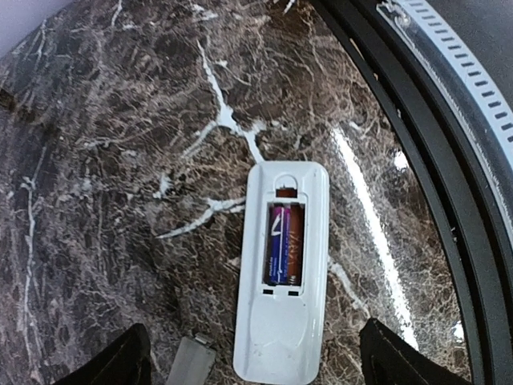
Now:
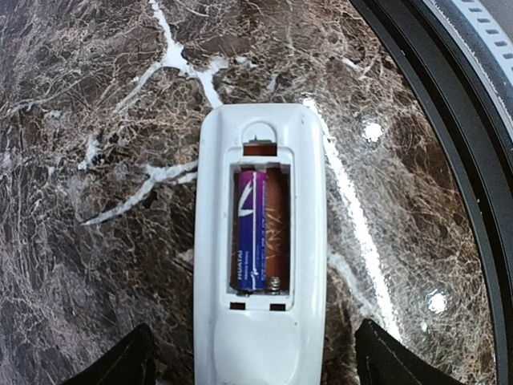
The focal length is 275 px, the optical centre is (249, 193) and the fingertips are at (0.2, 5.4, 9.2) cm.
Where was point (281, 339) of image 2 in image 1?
[295, 315]
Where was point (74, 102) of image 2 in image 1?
[148, 145]
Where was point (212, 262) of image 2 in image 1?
[253, 264]
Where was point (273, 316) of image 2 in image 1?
[290, 298]
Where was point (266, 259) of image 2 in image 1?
[288, 264]
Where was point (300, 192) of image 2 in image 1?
[310, 221]
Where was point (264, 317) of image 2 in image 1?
[284, 299]
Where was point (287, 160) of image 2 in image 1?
[303, 201]
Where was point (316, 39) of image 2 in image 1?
[330, 106]
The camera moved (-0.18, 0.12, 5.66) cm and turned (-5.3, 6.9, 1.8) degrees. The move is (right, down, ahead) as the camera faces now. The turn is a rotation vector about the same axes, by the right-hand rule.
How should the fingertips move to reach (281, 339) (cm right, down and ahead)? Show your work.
In image 1: (295, 315)
Lens distortion: significant, but it mostly cancels in the depth
Corrected for the turn = (295, 315) rotated by (5.3, -6.9, -1.8) degrees = (264, 283)
Parallax in y = 283 − 339 = -56 px
Pixels from centre = 283 − 193 = 90 px
Depth = (focal length × move down − pixels from centre × move ahead) ÷ parallax = (275 × 0.12 − 90 × 5.66) ÷ (-56) = (33 − 509.4) ÷ (-56) = -476.4 ÷ (-56) = 8.5 cm
Right of the camera ≈ 1.1 cm
Down from the camera ≈ 5.0 cm
From the fingertips = (right, down, depth) − fingertips = (1.1, 5.0, 8.5) − (0.2, 5.4, 9.2) = (0.9, -0.4, -0.7) cm
Between the fingers? yes
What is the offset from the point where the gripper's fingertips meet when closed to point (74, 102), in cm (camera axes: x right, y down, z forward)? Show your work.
In image 1: (148, 145)
Lens distortion: too large to triangulate
Depth ≈ 13.5 cm
Right of the camera ≈ -10.4 cm
Down from the camera ≈ -5.4 cm
From the fingertips = (right, down, depth) − fingertips = (-10.4, -5.4, 13.5) − (0.2, 5.4, 9.2) = (-10.6, -10.8, 4.3) cm
Between the fingers? no
